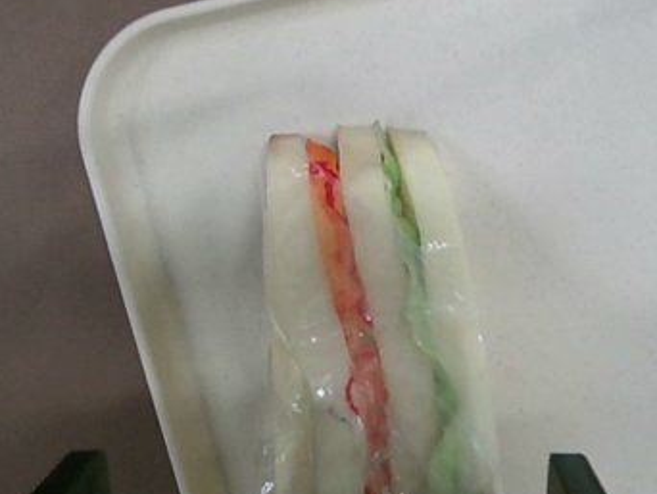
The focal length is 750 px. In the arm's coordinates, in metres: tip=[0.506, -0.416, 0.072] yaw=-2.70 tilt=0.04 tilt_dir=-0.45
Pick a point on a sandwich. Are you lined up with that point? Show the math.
Sandwich: at (383, 429)
Going straight down, the gripper lands at: (334, 464)
Gap right in the image ≈ 0.011 m
Gap up in the image ≈ 0.008 m
Image right, in the arm's axes = (cos(yaw), sin(yaw)) = (cos(-2.70), sin(-2.70)) = (-0.904, -0.427)
Image up, in the arm's axes = (-sin(yaw), cos(yaw)) = (0.427, -0.904)
Move = gap right · image right + gap up · image up = 0.011 · (-0.904, -0.427) + 0.008 · (0.427, -0.904) = (-0.007, -0.012) m
New position = tip + move = (0.506, -0.416) + (-0.007, -0.012) = (0.499, -0.428) m
Length of the move = √((-0.007)² + (-0.012)²) = 0.014 m
Lined up (within 0.02 m)? 0.014 < 0.02, so yes
